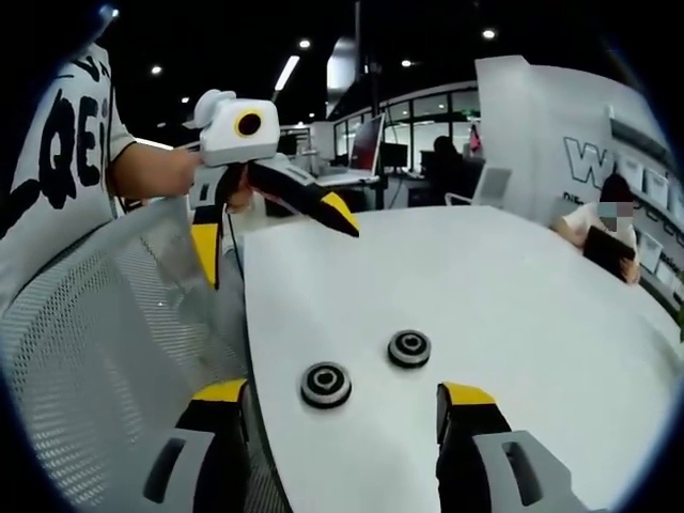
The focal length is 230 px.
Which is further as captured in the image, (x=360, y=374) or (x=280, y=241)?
(x=280, y=241)

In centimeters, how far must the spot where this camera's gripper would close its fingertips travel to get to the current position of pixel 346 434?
6.8

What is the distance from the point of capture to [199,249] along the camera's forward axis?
0.517ft

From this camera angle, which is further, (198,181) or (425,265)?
(425,265)

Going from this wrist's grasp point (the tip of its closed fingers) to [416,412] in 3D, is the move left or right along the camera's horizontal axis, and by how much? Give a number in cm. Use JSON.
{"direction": "right", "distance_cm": 5.7}

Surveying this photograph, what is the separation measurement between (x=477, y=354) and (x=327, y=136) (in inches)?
201.55

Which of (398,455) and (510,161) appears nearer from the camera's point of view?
(398,455)

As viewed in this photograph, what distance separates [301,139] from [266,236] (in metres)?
4.488

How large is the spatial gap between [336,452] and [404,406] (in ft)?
0.230

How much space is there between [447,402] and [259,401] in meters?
0.163

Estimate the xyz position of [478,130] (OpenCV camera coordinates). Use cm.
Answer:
(148.9, -156.9, 182.6)

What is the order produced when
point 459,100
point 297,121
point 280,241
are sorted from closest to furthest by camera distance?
point 280,241, point 459,100, point 297,121

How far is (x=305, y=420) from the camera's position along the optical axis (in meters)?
0.155

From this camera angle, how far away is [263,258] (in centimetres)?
43.1

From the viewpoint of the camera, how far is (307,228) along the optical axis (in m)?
0.596

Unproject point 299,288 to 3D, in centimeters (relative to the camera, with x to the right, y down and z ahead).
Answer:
(-6.7, 2.4, 33.3)

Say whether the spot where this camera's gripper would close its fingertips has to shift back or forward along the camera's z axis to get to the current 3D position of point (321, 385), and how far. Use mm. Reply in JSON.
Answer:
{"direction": "forward", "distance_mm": 42}

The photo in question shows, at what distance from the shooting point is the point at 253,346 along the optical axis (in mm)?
227

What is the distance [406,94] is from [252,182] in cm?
401.8

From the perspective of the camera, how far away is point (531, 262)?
1.337ft

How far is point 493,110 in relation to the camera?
156.3 cm

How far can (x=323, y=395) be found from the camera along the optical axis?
16.0 centimetres

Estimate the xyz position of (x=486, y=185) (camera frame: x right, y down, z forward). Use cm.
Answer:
(104.5, -63.4, 133.3)

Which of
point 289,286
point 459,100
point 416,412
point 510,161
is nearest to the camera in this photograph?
point 416,412

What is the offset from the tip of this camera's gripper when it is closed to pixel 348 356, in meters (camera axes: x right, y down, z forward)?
(0.001, 0.024, 0.093)

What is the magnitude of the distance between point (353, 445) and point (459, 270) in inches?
13.29

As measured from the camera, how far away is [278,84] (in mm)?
2256
